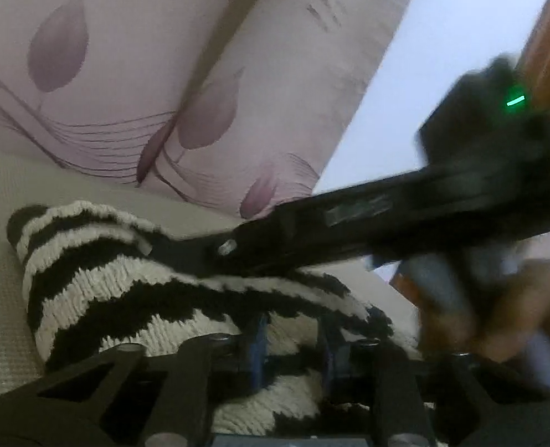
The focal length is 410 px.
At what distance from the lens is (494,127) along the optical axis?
0.162 metres

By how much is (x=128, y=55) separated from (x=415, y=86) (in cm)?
44.6

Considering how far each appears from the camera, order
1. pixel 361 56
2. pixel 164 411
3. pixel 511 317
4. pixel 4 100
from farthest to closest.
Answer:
1. pixel 361 56
2. pixel 4 100
3. pixel 511 317
4. pixel 164 411

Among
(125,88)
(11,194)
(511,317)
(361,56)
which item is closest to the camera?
(511,317)

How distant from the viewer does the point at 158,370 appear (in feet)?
0.281

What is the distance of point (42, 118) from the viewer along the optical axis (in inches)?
12.31

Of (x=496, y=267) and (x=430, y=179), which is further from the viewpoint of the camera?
(x=496, y=267)

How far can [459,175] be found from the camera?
0.457 ft

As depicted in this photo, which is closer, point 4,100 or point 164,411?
point 164,411

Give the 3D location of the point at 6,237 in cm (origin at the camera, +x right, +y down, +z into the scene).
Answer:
(-15.5, 0.8, 20.3)

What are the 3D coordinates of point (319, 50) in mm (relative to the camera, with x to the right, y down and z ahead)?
(47, -184, 413)

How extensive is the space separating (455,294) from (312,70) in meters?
0.321

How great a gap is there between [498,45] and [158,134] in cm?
67.9

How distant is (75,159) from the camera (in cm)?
35.2

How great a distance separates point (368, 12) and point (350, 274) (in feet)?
1.119

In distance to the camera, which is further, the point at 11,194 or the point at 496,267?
the point at 11,194

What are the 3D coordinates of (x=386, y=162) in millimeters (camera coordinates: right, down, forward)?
(182, -100, 657)

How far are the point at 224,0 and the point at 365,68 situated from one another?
216 mm

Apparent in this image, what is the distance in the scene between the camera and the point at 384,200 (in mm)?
139

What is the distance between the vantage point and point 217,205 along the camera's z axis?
1.540 feet

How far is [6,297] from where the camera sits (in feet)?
0.535

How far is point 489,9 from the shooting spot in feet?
2.002

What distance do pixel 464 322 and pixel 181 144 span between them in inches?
12.00
